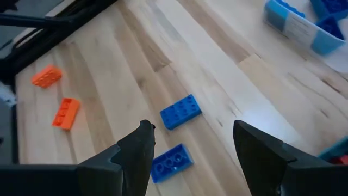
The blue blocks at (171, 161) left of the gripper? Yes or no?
yes

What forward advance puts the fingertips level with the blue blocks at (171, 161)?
123 mm

